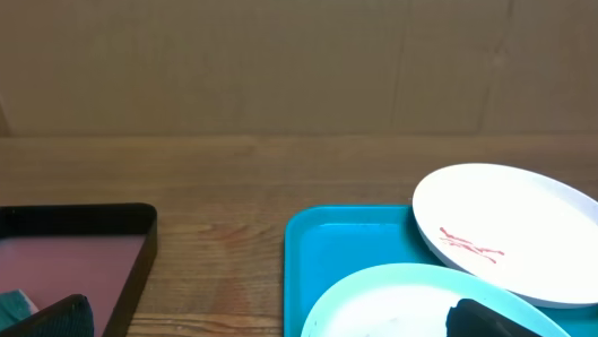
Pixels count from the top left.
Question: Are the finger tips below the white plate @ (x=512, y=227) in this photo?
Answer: Yes.

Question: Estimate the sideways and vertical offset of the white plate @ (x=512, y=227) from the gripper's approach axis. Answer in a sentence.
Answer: The alignment correction needed for the white plate @ (x=512, y=227) in gripper coordinates is 9.6 inches to the right and 5.0 inches down.

